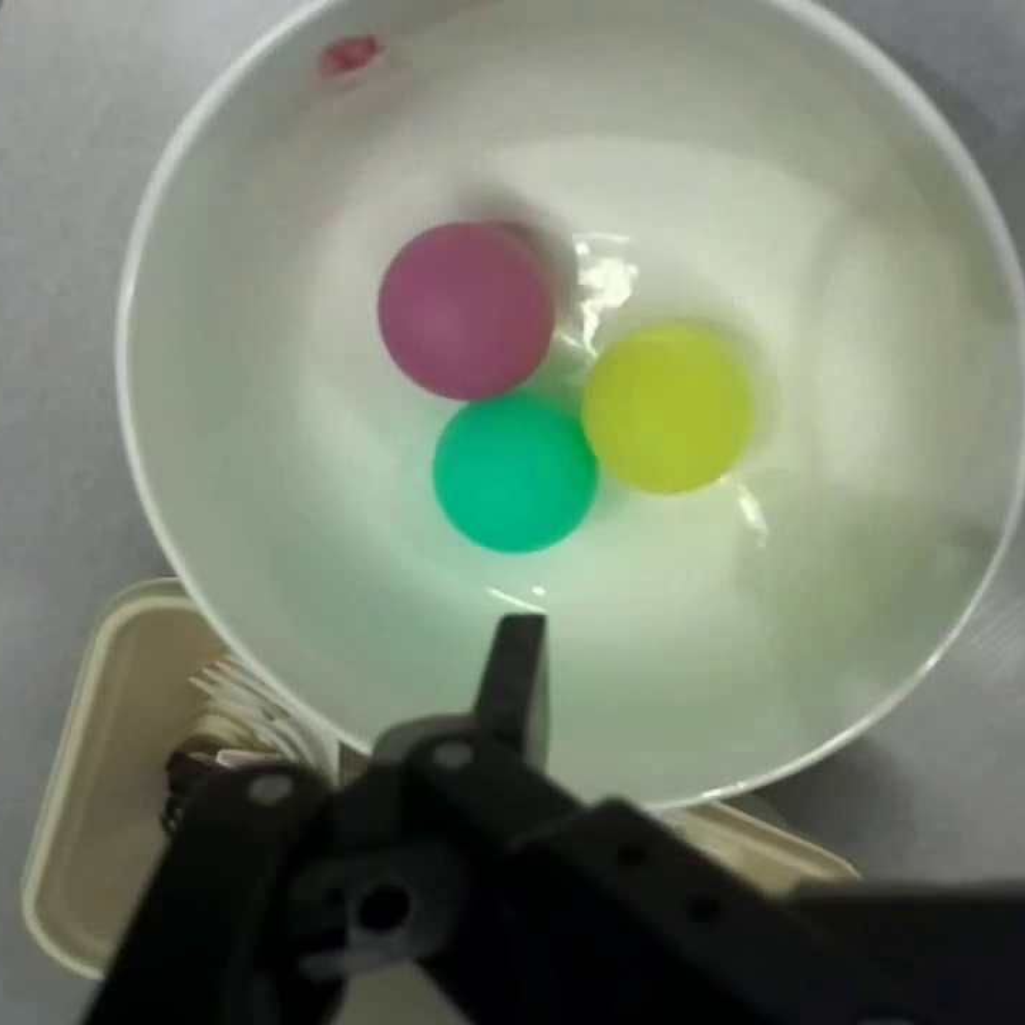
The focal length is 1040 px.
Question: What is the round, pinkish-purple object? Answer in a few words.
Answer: A ball

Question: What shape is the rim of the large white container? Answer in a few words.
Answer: Round, like a circle

Question: open gripper how much for the pink ball seen at (466, 311)?
Answer: I'd estimate 3.8 centimetres.

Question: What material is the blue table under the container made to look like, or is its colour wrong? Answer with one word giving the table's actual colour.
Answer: Grey

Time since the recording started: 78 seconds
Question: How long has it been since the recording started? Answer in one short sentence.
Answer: It has been 78 seconds since the recording started.

